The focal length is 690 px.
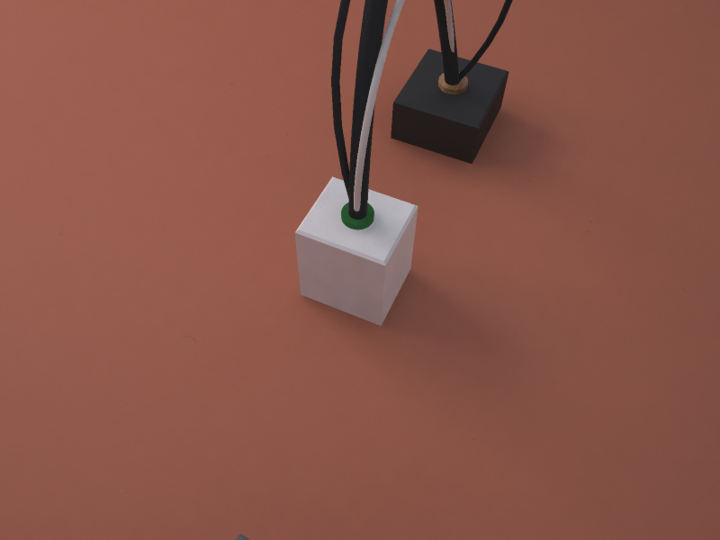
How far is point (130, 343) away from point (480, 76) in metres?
0.384

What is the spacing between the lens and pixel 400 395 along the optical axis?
486 mm

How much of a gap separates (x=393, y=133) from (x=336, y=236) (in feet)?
0.662

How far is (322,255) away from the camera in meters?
0.481

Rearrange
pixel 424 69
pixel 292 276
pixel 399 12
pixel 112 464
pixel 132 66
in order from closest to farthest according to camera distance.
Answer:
pixel 399 12 < pixel 112 464 < pixel 292 276 < pixel 424 69 < pixel 132 66

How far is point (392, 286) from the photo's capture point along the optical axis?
50.8cm

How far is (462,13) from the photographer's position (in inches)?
30.33

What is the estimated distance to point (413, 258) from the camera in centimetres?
56.0

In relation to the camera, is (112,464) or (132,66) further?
(132,66)

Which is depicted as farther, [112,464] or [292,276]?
[292,276]

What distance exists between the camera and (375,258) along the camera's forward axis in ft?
1.510

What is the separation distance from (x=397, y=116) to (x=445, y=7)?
0.374ft

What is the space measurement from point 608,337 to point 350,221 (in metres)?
0.216

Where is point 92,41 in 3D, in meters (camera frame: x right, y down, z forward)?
(-0.284, -0.242, 0.729)

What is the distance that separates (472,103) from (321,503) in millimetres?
362

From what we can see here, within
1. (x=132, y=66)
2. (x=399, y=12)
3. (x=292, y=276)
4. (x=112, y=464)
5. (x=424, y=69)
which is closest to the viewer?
(x=399, y=12)

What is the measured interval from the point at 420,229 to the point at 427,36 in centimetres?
27.4

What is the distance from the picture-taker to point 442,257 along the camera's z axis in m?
0.561

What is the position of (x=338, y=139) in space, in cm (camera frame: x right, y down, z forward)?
(-1.3, -8.2, 43.3)

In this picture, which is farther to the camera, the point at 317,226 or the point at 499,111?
the point at 499,111

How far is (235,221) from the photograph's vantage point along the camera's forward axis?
58.1 centimetres

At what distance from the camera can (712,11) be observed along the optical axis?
2.563ft

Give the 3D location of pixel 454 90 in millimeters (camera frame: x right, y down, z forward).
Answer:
(84, -160, 611)
